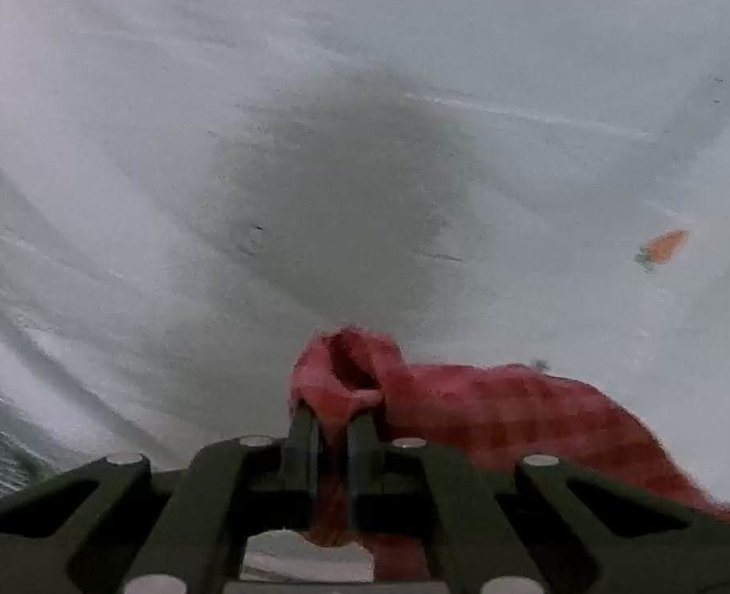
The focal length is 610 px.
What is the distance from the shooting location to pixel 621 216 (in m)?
0.578

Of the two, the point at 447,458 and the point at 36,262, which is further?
the point at 36,262

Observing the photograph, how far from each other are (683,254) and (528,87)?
254mm

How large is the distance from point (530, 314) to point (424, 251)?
128mm

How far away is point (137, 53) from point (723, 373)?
722mm

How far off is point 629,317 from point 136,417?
1.687ft

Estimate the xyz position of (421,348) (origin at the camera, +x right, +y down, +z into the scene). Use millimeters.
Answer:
(55, 50, 580)

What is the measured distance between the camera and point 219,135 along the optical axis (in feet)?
1.676

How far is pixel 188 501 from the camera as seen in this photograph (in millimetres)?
82

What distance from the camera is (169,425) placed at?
550 mm

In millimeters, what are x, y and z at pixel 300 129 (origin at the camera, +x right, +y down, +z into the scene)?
(-57, -149, 521)

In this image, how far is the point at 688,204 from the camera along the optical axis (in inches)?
22.97

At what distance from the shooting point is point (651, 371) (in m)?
0.615

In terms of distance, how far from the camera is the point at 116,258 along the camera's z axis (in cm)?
50.8

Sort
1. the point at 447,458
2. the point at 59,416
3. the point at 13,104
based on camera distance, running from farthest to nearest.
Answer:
the point at 59,416
the point at 13,104
the point at 447,458

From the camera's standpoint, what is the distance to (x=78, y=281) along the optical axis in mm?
505

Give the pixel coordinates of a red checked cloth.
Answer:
[505, 413]

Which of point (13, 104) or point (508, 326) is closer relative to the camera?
point (13, 104)
